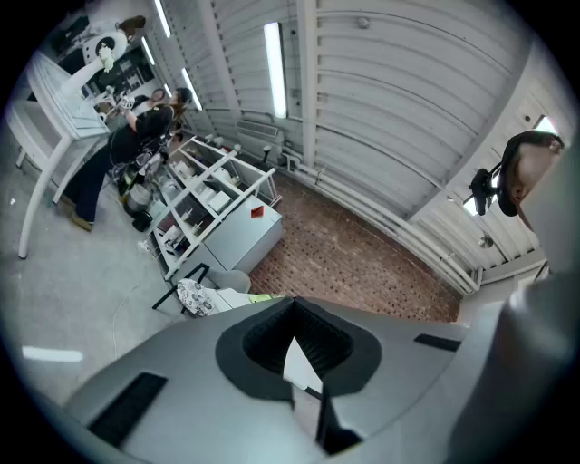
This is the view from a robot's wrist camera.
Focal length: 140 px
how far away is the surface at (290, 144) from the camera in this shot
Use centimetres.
241.0 centimetres
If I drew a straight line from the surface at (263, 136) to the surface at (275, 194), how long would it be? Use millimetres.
1290 millimetres
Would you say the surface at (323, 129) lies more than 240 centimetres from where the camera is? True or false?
false
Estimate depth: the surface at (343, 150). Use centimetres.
185.2 centimetres
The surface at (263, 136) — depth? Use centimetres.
234.3 centimetres
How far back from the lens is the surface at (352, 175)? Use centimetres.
208.7 centimetres
